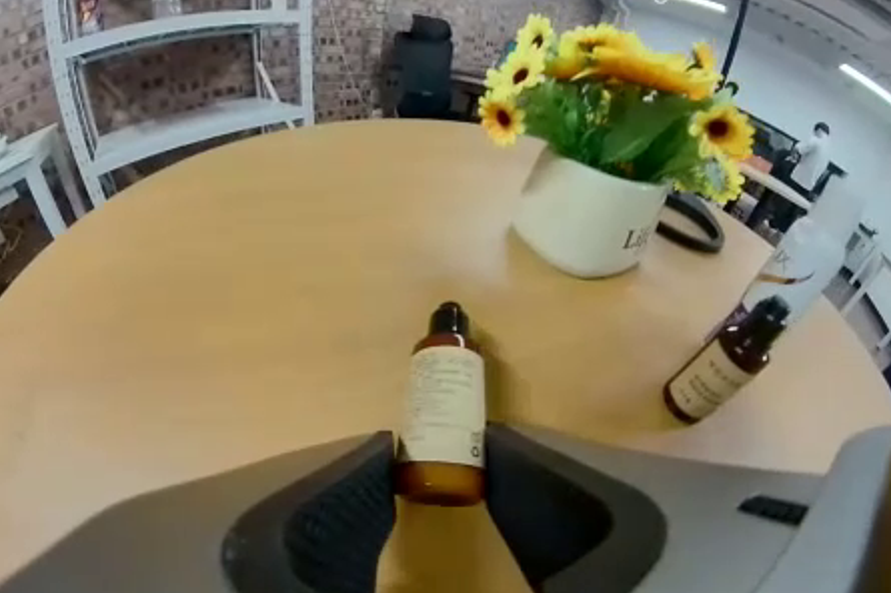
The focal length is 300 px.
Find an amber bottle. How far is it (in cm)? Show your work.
Location: (445, 423)
Opposite edges: (407, 404), (483, 404)
Size in pixels = 483 - 407 = 76 px
Actual size: about 2.7 cm
Distance from the camera = focal length * actual size / size in pixels = 300 * 2.7 / 76 = 10.7 cm
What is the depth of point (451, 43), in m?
1.924
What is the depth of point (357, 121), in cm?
52.1
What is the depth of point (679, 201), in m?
0.368
